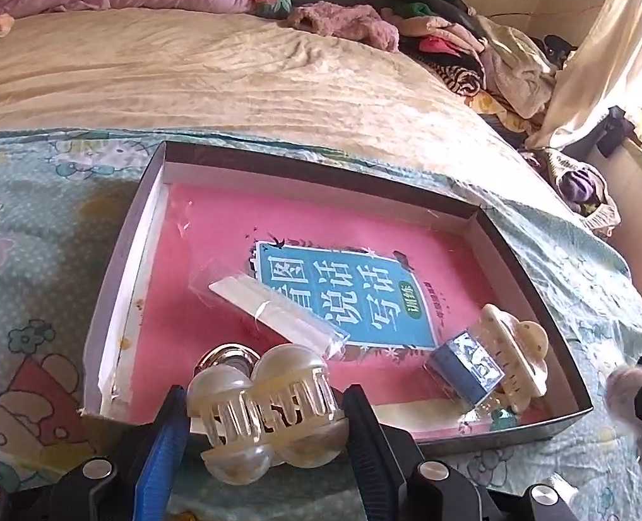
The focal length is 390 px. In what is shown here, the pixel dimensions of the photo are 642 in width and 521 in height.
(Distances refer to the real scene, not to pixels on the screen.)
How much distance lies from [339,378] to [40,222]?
0.719 feet

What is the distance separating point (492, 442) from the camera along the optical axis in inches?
7.40

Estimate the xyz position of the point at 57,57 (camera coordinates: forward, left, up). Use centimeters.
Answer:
(49.8, 43.8, 37.8)

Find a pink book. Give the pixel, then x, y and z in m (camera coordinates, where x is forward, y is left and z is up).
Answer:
[327, 253], at (0.286, -0.005, 0.005)

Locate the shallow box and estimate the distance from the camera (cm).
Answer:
(508, 270), 32.2 cm

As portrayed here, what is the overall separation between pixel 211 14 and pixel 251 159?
1137 millimetres

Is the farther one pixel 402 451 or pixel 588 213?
pixel 588 213

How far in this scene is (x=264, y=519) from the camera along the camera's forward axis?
0.130 m

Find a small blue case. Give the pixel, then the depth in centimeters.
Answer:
(465,371), 21.2 centimeters

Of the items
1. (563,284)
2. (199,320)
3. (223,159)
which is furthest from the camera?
(563,284)

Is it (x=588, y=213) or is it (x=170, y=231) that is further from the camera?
(x=588, y=213)

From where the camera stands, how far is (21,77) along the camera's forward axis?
0.405 m

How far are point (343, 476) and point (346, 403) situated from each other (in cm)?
8.1

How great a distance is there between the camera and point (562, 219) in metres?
0.512

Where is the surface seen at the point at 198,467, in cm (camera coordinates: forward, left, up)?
(14.4, 5.1, -8.9)

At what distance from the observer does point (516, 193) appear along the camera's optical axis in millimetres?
590

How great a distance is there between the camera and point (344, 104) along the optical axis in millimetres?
604

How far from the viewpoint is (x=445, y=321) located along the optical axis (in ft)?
0.894

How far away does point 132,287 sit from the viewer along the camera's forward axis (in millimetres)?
202

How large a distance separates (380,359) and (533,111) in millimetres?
1737
